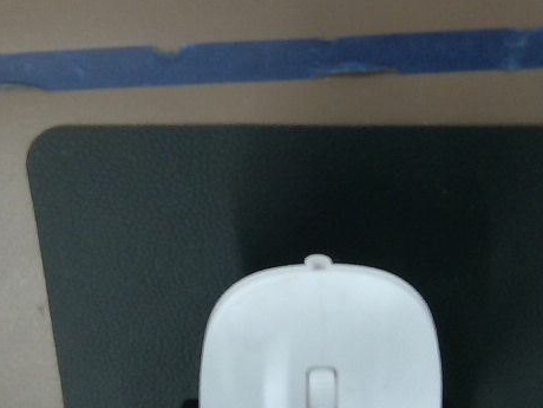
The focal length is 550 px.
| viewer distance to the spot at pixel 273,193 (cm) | 15.0 |
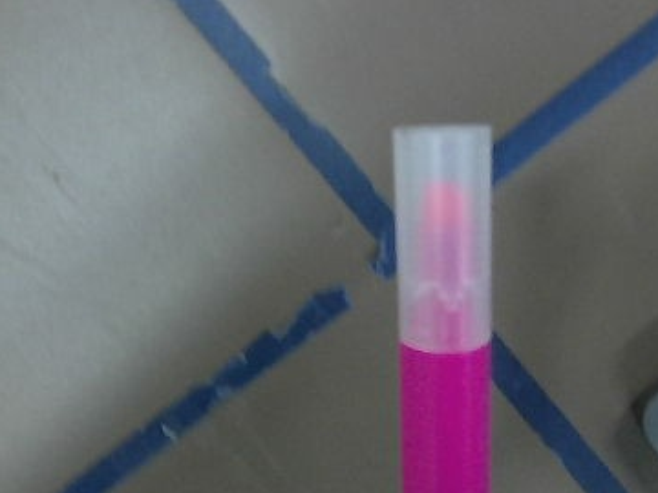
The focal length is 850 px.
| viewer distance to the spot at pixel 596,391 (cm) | 23.8 |
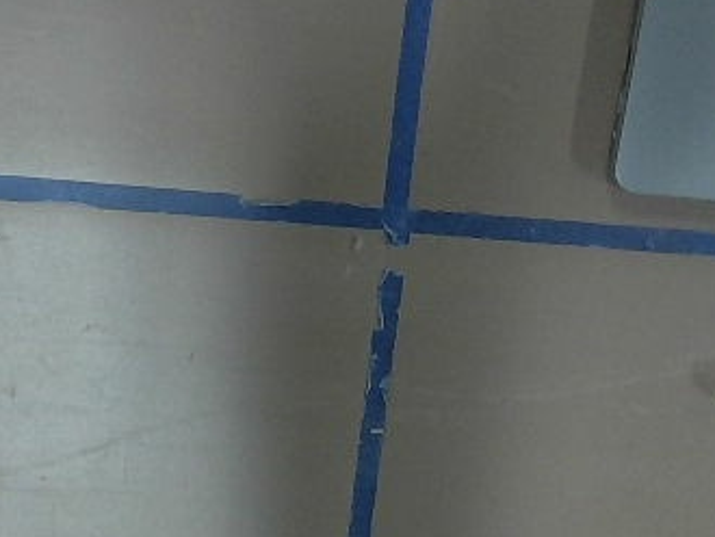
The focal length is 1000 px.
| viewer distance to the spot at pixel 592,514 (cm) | 45.1 |
